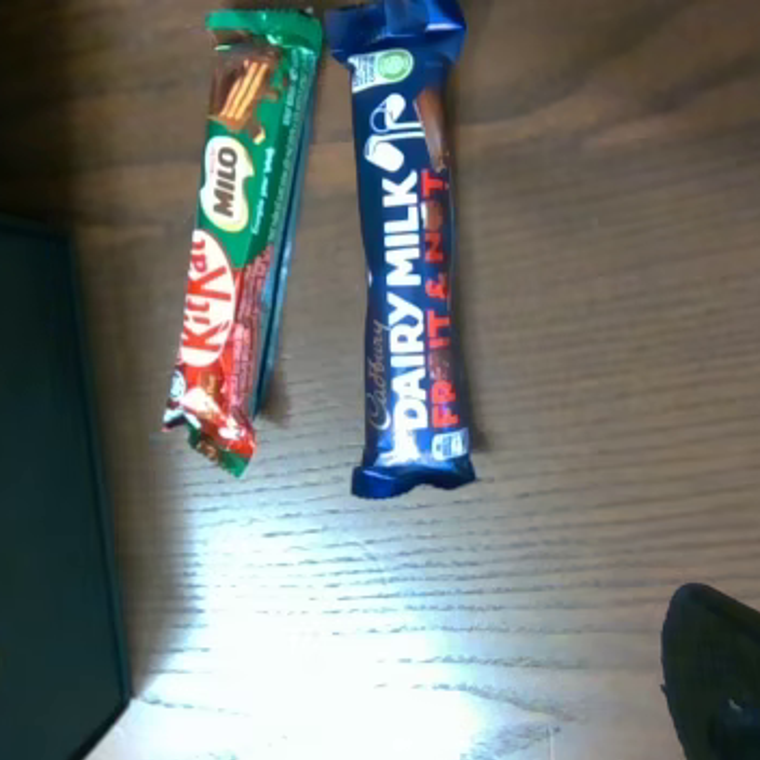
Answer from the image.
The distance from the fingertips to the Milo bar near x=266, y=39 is 17.8 centimeters.
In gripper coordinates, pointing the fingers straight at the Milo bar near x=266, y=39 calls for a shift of 1.6 centimeters to the left and 7.9 centimeters up.
